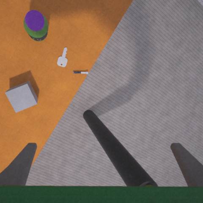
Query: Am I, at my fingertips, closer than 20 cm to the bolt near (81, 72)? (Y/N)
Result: N
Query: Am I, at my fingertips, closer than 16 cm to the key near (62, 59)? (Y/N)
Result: N
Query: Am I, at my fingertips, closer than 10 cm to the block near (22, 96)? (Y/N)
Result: N
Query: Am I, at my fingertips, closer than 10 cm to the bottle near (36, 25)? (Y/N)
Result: N
